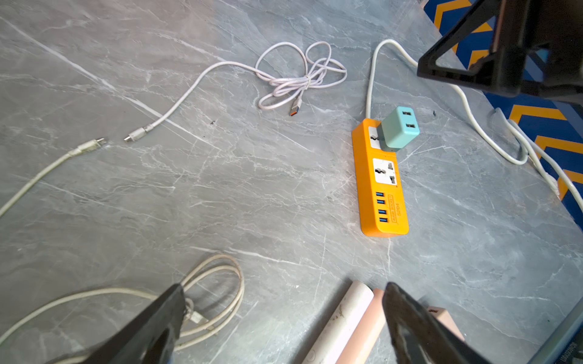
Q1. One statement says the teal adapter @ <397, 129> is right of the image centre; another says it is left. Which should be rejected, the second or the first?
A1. the second

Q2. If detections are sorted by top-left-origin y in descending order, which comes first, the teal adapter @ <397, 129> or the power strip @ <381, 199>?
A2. the power strip

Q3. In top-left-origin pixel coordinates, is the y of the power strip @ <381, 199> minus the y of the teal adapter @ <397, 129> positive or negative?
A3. positive

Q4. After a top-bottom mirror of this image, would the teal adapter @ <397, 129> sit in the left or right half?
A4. right

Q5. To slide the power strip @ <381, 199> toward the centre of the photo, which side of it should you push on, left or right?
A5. right

